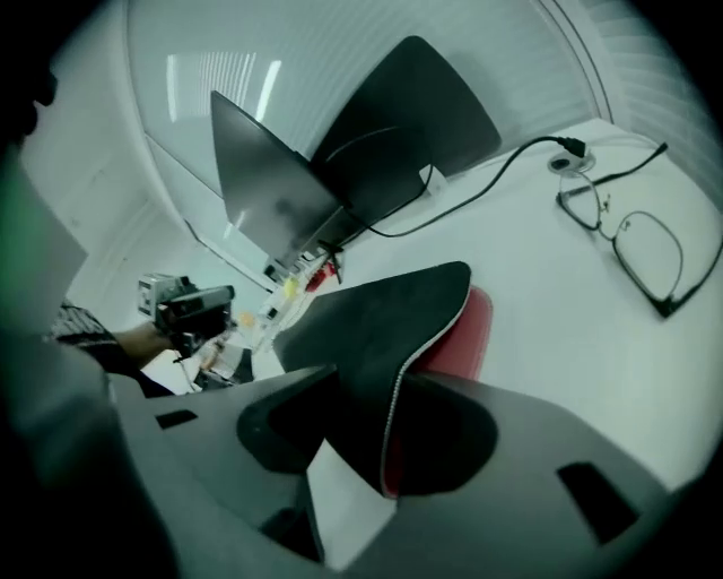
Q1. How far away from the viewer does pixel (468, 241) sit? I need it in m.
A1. ~0.18 metres

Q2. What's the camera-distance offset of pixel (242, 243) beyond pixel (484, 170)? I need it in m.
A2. ~1.17 metres

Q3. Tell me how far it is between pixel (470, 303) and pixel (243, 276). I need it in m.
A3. ~3.19 metres

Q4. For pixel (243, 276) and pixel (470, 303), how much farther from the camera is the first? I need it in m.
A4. ~2.37 metres

